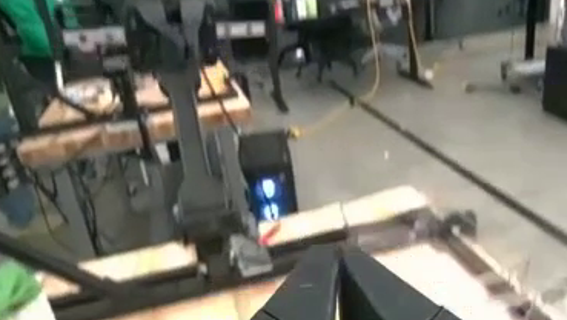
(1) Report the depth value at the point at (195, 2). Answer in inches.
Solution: 17.0
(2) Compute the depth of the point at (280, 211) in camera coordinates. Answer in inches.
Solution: 89.2
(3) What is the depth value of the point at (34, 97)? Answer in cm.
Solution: 184.1
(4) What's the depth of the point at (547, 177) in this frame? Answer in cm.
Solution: 273.7
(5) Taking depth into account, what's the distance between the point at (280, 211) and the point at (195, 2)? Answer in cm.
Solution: 187.1
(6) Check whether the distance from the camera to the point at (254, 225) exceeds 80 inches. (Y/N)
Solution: N
